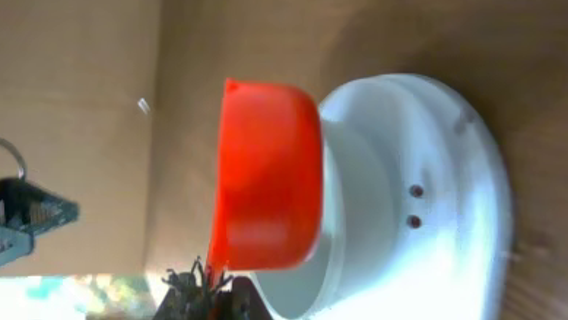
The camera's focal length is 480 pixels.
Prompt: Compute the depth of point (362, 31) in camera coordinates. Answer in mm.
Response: 349 millimetres.

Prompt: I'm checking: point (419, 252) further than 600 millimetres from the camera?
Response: No.

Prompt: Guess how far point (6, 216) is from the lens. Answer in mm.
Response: 428 millimetres.

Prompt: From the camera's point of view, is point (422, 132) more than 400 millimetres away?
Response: No.

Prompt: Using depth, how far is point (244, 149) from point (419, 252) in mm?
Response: 155 millimetres.

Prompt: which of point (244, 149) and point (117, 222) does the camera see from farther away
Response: Point (117, 222).

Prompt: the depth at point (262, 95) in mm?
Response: 130 millimetres.

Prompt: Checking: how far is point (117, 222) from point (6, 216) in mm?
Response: 631 millimetres.

